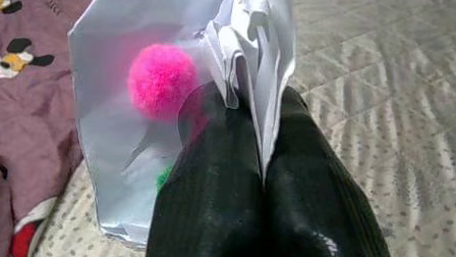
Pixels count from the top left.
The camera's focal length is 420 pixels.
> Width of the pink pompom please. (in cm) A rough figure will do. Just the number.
2
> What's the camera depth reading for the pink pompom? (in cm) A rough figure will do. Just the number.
11
